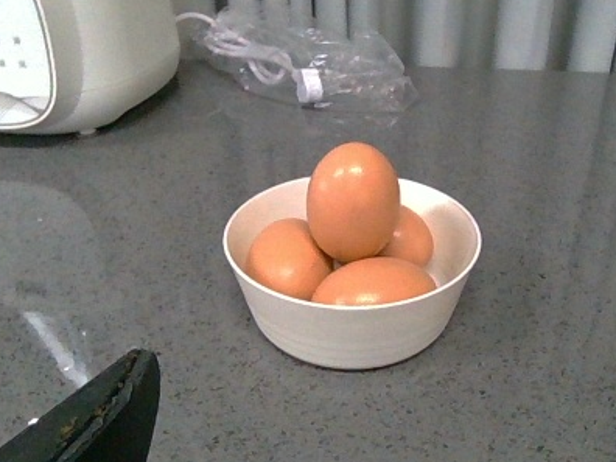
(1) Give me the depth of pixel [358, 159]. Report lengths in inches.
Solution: 10.7 inches.
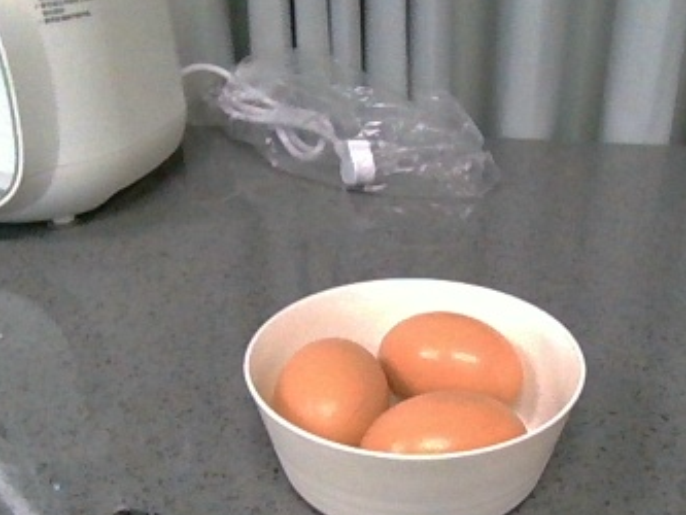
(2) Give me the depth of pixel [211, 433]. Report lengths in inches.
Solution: 12.7 inches.
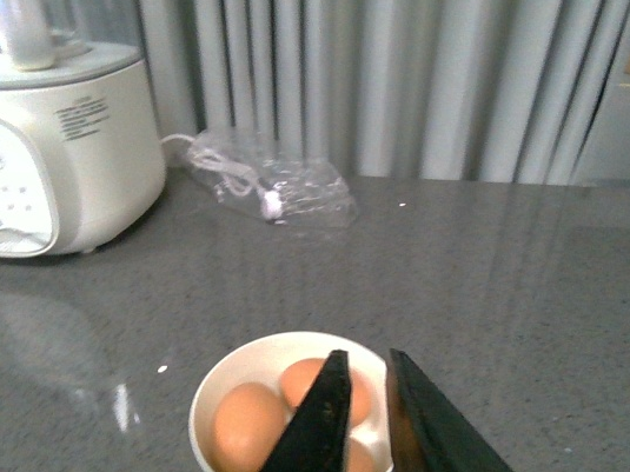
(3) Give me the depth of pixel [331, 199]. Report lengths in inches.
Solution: 20.9 inches.
